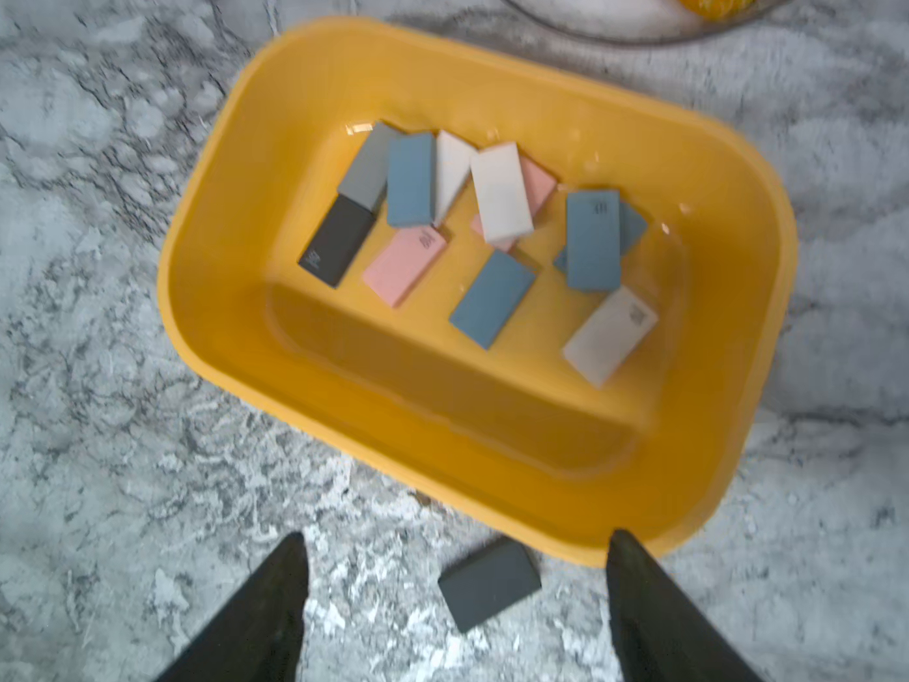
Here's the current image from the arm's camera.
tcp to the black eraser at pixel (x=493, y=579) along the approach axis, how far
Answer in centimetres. Roughly 7.1 cm ahead of the tips.
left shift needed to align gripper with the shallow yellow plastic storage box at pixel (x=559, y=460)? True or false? false
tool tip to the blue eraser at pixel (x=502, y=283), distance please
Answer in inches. About 5.8 in.
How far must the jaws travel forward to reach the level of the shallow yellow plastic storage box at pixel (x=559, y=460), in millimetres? It's 102 mm.
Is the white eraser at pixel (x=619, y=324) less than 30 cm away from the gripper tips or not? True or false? true
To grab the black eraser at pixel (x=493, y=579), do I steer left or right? Hmm, right.
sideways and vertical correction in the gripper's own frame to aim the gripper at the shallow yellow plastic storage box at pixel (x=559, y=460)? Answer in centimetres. The gripper should go 4.8 cm to the right and 7.1 cm down.
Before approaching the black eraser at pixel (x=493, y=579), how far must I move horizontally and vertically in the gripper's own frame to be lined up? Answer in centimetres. The in-plane displacement from the gripper axis to the black eraser at pixel (x=493, y=579) amounts to 1.6 cm to the right and 11.2 cm down.
